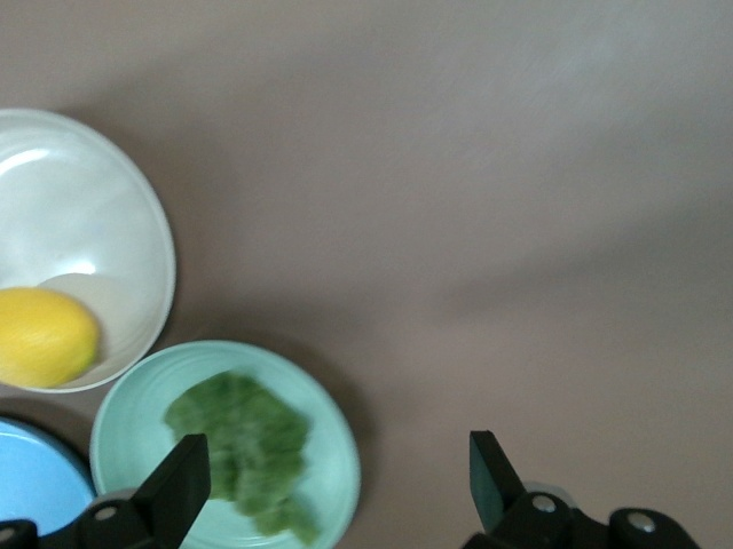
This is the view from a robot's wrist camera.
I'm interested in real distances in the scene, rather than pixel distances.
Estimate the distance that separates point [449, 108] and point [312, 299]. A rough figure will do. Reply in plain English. Point [449, 108] and point [312, 299] are 16 cm apart.
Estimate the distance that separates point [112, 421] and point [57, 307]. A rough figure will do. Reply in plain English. Point [112, 421] and point [57, 307] are 9 cm apart.
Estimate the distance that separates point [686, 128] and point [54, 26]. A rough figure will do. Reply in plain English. Point [686, 128] and point [54, 26] are 41 cm apart.
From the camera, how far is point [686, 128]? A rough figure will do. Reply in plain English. The distance from the camera to point [686, 128] is 27 cm.
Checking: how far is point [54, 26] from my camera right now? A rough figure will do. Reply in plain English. The z-distance from the camera to point [54, 26] is 29 cm.
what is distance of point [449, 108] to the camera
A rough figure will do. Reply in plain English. Point [449, 108] has a depth from the camera of 28 cm.
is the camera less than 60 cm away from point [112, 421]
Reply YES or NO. YES
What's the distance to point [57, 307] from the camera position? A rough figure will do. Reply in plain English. The range from the camera to point [57, 307] is 30 cm.
